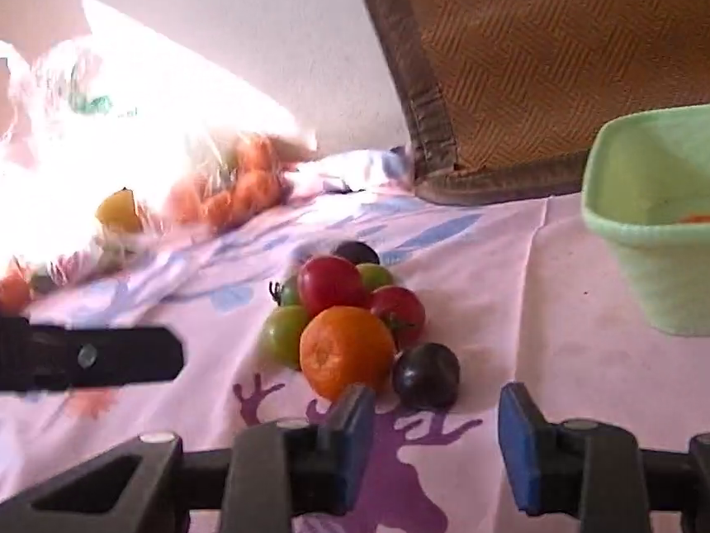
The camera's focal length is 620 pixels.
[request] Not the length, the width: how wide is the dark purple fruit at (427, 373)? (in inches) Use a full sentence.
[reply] A grasp on the dark purple fruit at (427, 373) requires a jaw opening of about 1.0 inches.
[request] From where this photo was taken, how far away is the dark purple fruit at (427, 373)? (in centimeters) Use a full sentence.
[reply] The range from the camera to the dark purple fruit at (427, 373) is 21.9 centimeters.
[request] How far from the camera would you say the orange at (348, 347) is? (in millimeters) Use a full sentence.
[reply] The camera sees the orange at (348, 347) at a depth of 226 millimeters.
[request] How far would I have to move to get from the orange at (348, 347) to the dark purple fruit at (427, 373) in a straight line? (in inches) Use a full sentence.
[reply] The actual distance between the orange at (348, 347) and the dark purple fruit at (427, 373) is close to 1.2 inches.
